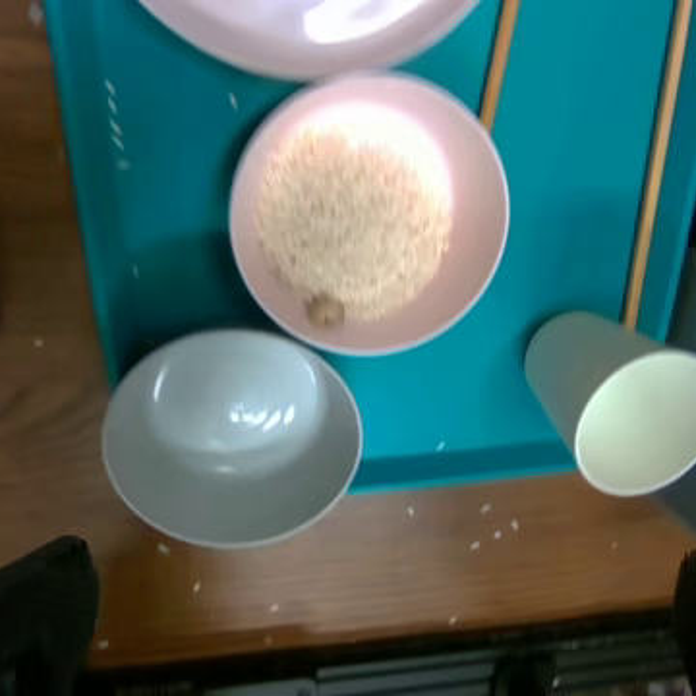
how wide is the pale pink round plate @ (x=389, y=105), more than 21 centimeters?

No

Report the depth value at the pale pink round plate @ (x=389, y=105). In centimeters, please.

26.9

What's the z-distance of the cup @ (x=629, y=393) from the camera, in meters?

0.292

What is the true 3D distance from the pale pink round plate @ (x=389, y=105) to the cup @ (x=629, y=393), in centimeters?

16.9

